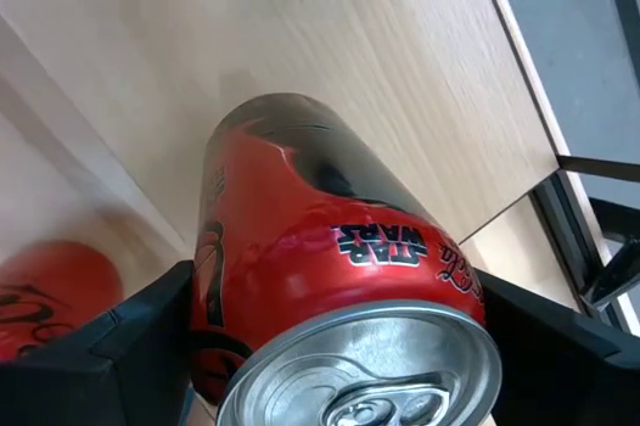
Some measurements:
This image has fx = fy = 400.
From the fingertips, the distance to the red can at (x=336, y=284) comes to 46 mm.
